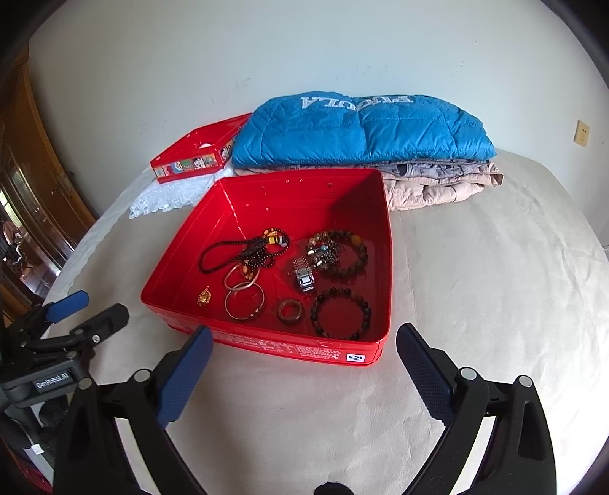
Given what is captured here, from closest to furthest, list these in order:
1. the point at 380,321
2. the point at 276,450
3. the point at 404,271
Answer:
the point at 276,450 → the point at 380,321 → the point at 404,271

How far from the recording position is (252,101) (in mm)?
545

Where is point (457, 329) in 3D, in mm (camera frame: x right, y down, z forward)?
(158, 72, 195)

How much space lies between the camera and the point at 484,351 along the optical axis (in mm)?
171

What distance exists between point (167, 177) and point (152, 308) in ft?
1.421

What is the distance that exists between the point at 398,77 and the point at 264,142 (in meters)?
0.397

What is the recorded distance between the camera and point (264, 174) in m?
0.324

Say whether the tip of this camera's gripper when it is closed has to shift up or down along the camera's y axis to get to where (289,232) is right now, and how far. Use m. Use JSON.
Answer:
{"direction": "up", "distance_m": 0.074}

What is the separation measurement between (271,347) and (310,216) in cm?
20.9

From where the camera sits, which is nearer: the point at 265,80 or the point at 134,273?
the point at 134,273

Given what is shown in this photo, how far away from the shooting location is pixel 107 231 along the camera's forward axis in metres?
0.471

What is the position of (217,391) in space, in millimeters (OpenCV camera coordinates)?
(-87, 133, 197)

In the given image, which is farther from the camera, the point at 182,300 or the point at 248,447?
the point at 182,300

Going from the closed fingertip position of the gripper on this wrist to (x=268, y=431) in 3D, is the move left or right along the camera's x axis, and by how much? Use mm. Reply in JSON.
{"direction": "left", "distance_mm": 33}

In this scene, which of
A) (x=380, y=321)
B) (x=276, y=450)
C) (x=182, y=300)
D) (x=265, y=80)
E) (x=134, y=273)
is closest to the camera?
(x=276, y=450)

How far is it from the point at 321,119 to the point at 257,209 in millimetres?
191

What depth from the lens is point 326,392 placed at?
18.6 centimetres

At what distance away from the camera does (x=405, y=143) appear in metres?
0.294

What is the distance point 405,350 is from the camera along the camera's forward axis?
9.6 cm

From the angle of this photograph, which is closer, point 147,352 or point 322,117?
point 147,352

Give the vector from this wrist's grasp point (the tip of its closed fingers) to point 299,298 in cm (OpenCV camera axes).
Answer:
(-0.6, 0.7, 12.7)

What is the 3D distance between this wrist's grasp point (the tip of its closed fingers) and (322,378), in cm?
9.9

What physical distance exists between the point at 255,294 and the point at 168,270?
0.114m

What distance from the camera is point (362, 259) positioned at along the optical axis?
0.270 metres

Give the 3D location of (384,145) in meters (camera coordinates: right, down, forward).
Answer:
(0.120, -0.170, 0.307)

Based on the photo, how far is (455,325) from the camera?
198 mm

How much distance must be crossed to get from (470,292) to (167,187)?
0.596 meters
